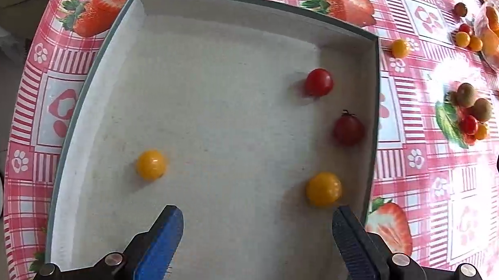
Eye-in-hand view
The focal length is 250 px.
1. If each object's y is its pixel distance from the top edge of the image, which is farther from zero, the yellow tomato located at 323,188 or the dark red tomato located at 319,82?
(A) the dark red tomato
(B) the yellow tomato
B
2. After a quarter turn clockwise of the image, which of the yellow tomato located at 323,188 or the dark red tomato located at 319,82 lies closer to the left edge?
(A) the yellow tomato
(B) the dark red tomato
A
